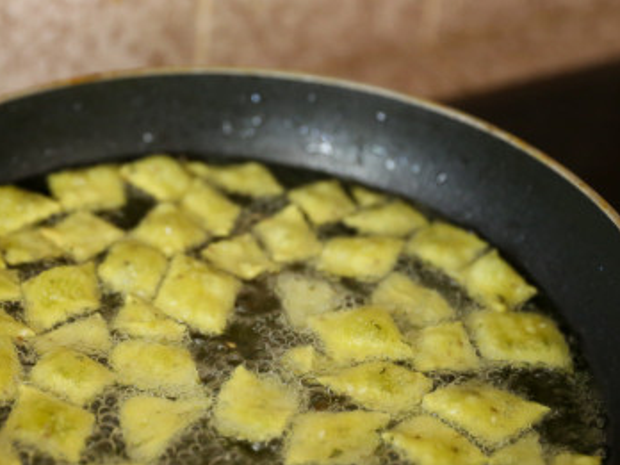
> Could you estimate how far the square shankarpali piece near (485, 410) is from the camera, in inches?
approximately 20 in
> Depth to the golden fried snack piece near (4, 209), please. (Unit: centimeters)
approximately 57 cm
